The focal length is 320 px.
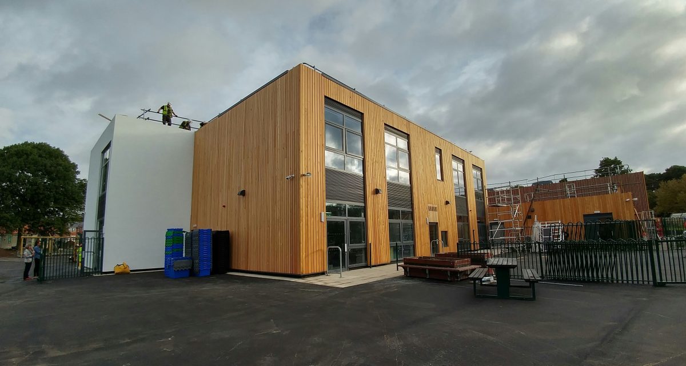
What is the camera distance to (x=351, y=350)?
3.88 m

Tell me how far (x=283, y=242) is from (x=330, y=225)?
1.77 metres

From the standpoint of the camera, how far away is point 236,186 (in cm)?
1357

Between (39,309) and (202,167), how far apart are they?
33.1 ft

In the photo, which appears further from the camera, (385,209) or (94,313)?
(385,209)

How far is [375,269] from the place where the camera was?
1238 centimetres

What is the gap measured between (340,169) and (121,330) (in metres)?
8.67

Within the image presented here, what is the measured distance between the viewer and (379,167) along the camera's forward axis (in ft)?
47.1

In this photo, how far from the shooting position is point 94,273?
13.4m

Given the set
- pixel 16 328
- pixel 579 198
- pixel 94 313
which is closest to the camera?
pixel 16 328

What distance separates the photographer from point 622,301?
611cm

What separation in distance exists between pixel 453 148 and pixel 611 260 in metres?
14.6

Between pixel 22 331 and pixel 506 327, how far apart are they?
7448 millimetres

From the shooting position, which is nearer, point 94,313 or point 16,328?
point 16,328

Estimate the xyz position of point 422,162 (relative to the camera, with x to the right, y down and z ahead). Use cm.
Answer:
(449, -114, 1797)

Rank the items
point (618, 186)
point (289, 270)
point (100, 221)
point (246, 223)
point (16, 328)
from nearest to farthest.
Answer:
point (16, 328) → point (289, 270) → point (246, 223) → point (100, 221) → point (618, 186)

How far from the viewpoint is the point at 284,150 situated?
11.3 metres

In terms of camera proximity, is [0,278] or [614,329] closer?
[614,329]

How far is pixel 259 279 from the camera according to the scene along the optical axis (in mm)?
10555

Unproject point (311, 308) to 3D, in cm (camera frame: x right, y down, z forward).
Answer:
(-60, 240, 611)

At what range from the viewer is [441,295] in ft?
23.2

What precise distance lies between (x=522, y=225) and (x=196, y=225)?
24644 millimetres

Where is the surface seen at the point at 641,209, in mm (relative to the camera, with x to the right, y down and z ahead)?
(29098, 2590, 31109)
